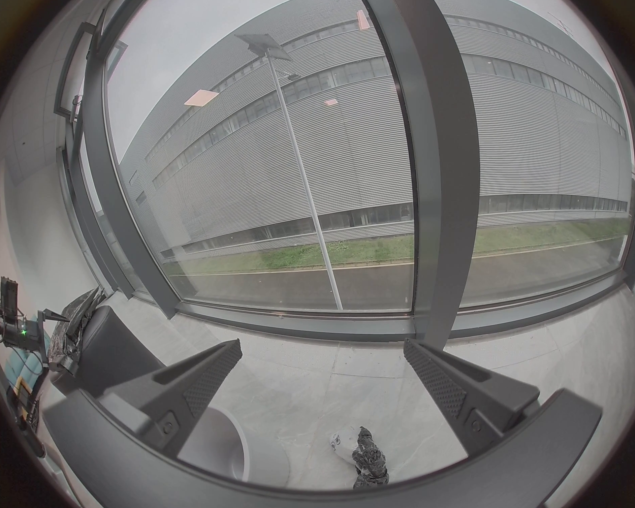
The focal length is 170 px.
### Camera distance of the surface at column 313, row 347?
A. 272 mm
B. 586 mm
B

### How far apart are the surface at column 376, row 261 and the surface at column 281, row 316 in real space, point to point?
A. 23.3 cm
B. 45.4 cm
B

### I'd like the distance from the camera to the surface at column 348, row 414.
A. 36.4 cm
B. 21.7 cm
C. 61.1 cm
A

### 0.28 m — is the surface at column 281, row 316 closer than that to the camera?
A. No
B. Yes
A

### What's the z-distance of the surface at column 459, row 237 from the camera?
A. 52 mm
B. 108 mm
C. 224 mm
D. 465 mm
C

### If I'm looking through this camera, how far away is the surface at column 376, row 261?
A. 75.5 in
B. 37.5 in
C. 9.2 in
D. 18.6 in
D

